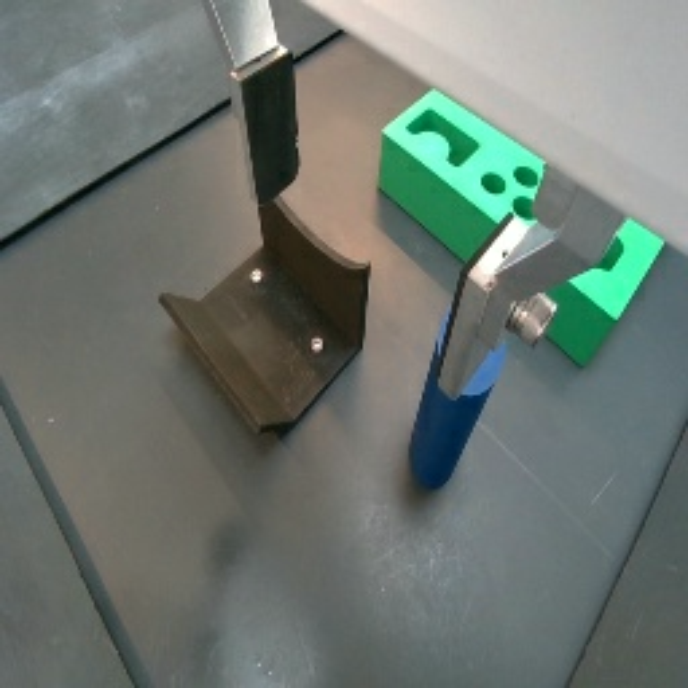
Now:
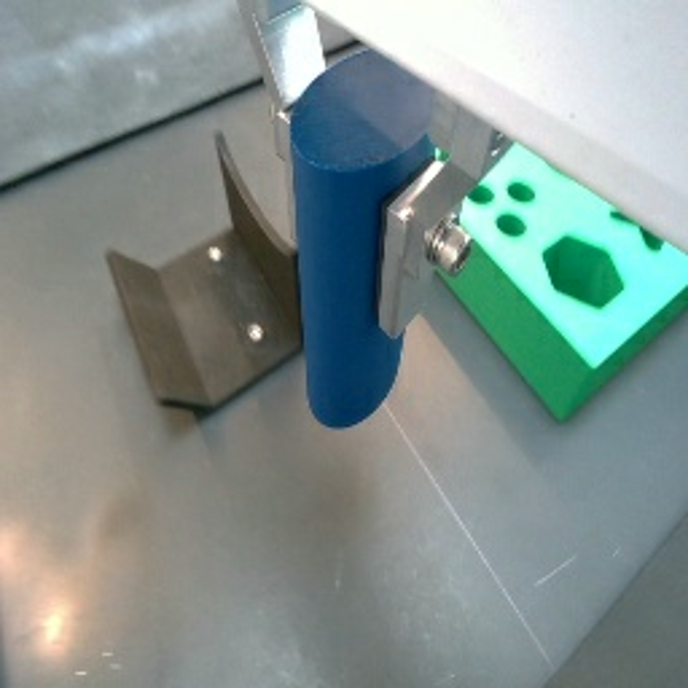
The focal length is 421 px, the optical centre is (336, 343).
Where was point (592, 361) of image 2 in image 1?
[614, 314]
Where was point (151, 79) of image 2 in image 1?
[142, 103]
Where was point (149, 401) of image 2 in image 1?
[230, 431]
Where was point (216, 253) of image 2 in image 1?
[258, 275]
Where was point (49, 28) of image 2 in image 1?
[31, 66]
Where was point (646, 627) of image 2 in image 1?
[682, 511]
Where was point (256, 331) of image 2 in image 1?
[317, 343]
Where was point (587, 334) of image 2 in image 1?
[605, 292]
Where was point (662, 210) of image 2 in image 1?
on the gripper
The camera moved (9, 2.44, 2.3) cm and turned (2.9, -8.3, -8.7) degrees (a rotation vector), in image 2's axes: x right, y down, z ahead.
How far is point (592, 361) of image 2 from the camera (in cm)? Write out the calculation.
Match in image 1: (614, 314)
Lens distortion: small
With the camera's turn undone = (614, 314) rotated by (-2.9, 8.3, 8.7) degrees = (711, 386)
Parallax in x = 711 - 592 = 119 px
Pixels from centre = 711 - 336 = 375 px
Depth = (focal length × move right - pixels from centre × move ahead) / parallax = (421 × 9 - 375 × 2.3) / 119 = (3789 - 862.5) / 119 = 2926.5 / 119 = 24.6 cm
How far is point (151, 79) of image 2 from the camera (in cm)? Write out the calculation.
Match in image 1: (142, 103)
Lens distortion: small, but non-square pixels can throw off triangulation
Depth ≈ 45.1 cm
